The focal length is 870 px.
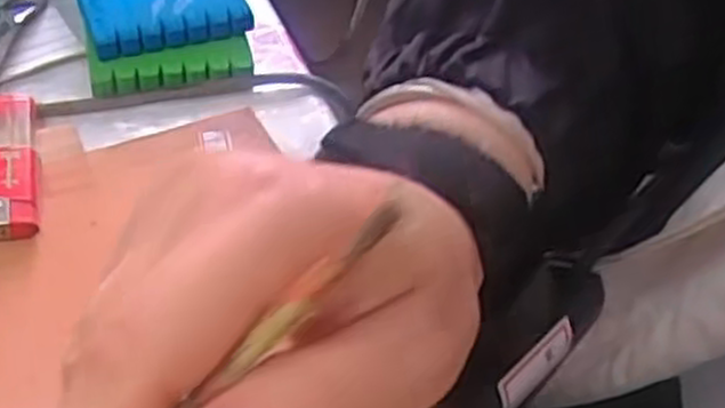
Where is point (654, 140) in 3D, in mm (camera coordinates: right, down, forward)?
(89, -20, 287)

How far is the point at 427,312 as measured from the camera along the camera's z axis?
0.185 m

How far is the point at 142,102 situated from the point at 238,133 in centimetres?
5.1

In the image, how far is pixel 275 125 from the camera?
1.344ft

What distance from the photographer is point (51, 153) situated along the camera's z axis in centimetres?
37.6

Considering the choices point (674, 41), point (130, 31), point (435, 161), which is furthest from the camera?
point (130, 31)

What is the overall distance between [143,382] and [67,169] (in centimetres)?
24.8

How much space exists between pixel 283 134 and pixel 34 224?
0.124 meters

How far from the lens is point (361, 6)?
55.50 inches

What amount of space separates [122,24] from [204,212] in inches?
10.86

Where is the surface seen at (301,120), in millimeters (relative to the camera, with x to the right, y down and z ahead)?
(-29, -39, 412)

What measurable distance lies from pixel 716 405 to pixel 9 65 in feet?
1.167

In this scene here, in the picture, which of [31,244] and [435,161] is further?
[31,244]

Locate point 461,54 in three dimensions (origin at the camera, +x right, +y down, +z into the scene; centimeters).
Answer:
(2.9, -4.5, 27.0)

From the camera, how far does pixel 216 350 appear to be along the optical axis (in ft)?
0.515

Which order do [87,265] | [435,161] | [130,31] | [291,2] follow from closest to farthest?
[435,161] < [87,265] < [130,31] < [291,2]

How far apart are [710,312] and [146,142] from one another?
0.238 m

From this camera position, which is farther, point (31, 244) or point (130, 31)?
point (130, 31)

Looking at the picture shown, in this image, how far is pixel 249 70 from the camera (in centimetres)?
42.0

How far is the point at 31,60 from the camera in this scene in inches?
16.60

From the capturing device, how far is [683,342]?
0.305 meters

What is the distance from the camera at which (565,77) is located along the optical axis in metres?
0.275

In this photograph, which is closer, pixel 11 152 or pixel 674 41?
pixel 674 41
